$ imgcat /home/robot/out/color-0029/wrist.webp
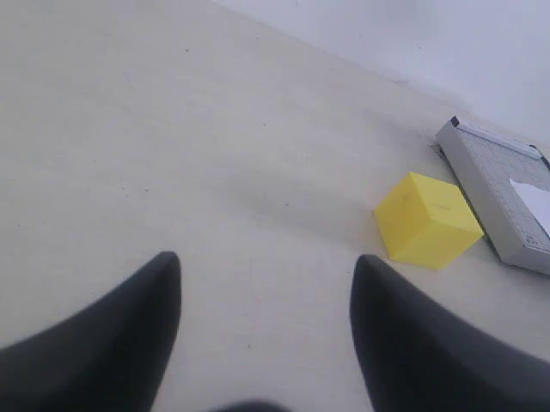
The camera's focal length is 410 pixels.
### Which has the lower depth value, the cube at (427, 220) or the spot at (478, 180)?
cube at (427, 220)

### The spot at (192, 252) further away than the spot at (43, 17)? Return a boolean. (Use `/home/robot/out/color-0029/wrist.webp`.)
false

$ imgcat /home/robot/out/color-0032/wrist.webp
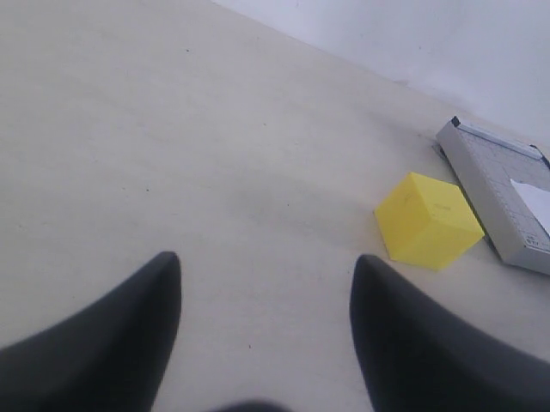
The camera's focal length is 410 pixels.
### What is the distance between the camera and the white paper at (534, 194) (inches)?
21.0

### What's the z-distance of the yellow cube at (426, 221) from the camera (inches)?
13.9

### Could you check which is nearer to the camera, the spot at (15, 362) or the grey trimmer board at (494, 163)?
spot at (15, 362)

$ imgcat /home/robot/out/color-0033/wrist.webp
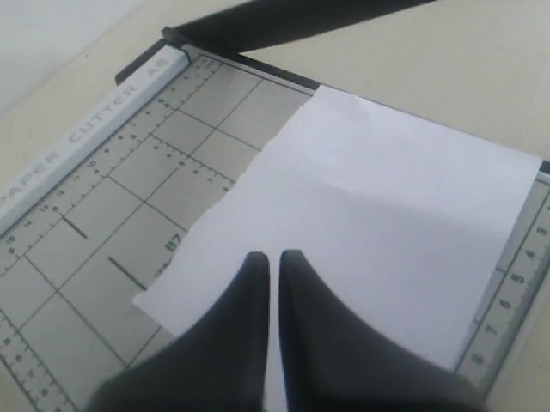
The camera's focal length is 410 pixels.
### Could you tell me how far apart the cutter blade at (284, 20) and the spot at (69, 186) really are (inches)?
5.2

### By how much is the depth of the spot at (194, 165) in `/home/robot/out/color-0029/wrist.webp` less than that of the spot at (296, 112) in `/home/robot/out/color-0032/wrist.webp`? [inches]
5.3

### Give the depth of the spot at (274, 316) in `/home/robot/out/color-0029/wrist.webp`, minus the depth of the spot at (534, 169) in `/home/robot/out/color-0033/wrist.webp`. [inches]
5.3

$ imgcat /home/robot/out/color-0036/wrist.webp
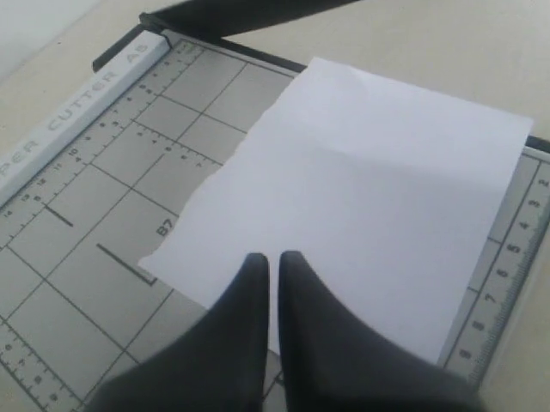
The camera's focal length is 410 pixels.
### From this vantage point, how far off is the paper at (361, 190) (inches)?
6.4

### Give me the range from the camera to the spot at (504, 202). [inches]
5.9

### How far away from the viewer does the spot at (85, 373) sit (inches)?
5.7

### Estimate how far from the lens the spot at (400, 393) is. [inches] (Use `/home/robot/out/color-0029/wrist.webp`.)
3.4

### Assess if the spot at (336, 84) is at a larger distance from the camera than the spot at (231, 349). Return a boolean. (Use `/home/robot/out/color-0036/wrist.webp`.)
true

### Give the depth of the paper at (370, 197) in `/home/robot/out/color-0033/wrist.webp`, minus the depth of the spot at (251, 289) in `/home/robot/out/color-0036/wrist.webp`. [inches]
2.9

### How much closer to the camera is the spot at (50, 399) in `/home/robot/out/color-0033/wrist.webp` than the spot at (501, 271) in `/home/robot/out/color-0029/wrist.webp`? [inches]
11.9

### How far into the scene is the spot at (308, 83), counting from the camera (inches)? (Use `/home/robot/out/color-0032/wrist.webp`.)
22.2

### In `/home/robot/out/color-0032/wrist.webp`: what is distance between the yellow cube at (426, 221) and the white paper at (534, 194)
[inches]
10.7

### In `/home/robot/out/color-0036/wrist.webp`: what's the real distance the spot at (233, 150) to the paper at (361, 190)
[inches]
2.4

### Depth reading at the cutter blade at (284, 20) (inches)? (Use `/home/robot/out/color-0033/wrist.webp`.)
7.5

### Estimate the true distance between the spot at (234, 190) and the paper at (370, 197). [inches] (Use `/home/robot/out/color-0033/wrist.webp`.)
2.4

